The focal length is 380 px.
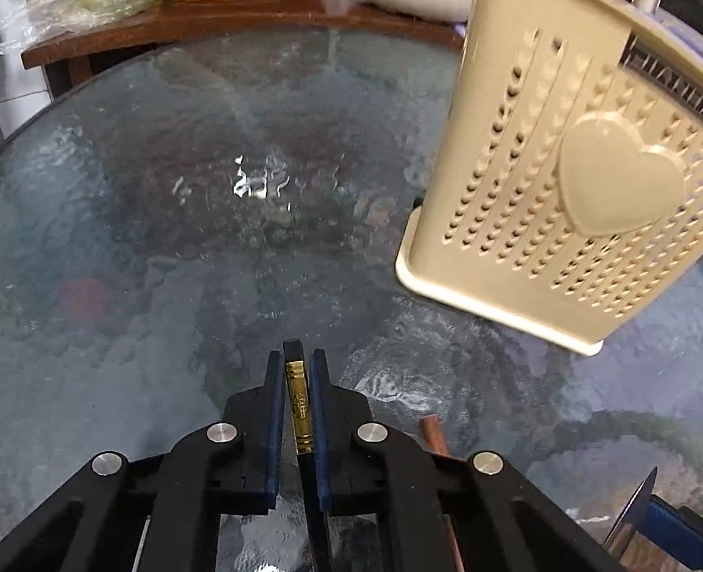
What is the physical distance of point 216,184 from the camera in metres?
0.22

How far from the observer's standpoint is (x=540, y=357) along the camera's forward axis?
180 mm

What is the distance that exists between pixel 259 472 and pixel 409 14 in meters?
0.71

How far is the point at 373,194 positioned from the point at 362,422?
6.68 inches

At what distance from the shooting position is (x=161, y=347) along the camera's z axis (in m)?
0.15

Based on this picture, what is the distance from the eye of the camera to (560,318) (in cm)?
17.3

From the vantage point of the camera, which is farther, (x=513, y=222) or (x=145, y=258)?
(x=145, y=258)

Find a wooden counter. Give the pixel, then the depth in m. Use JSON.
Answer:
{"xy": [202, 18], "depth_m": 0.435}

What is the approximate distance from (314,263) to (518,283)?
0.10m

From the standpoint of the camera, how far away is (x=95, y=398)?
12.9 cm

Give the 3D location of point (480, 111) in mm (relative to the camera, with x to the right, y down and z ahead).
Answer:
(44, -56, 108)

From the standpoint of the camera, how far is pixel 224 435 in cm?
7.6

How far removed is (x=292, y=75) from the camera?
32.5 centimetres

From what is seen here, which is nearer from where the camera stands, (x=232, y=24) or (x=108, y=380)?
(x=108, y=380)

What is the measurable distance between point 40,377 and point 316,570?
5.78 inches

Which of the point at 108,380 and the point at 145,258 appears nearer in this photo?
the point at 108,380

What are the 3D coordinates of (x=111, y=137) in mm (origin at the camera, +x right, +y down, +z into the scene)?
(-187, -117, 233)

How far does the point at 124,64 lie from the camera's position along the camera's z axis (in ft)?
1.04
